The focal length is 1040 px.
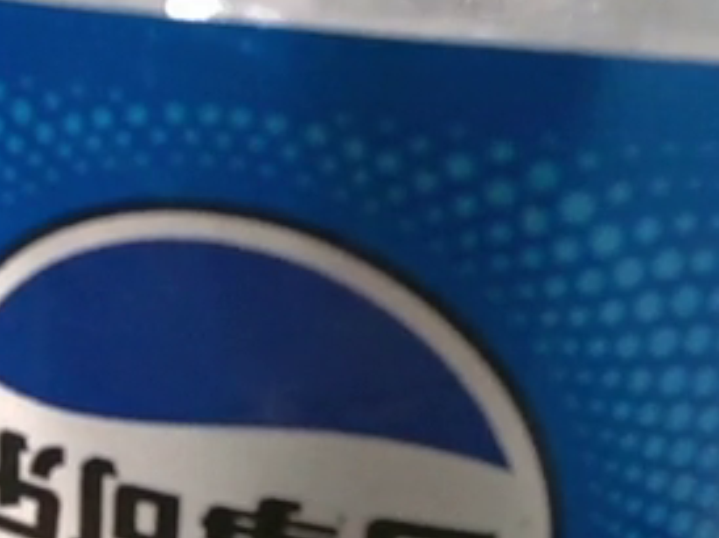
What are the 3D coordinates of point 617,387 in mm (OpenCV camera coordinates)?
(12, 5, 48)

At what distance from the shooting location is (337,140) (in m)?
0.045

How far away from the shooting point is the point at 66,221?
47 millimetres

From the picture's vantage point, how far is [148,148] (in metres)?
0.045

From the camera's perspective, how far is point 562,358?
4.7cm

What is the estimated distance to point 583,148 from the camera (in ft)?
0.150

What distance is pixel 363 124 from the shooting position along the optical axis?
4.5 cm

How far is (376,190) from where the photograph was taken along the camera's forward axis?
4.5cm

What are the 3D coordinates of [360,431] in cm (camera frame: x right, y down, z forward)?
(0.0, 0.7, 4.7)

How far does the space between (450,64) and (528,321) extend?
0.038ft

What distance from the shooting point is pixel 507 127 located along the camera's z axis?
4.5 cm

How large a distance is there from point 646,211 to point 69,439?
0.028 metres

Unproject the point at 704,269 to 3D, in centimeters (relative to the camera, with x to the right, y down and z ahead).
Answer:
(1.5, 0.0, 4.8)

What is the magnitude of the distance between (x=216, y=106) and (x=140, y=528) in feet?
0.066

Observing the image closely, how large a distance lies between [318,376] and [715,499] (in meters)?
0.021

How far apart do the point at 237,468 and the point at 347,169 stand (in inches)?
0.57

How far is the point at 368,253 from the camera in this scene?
0.046m
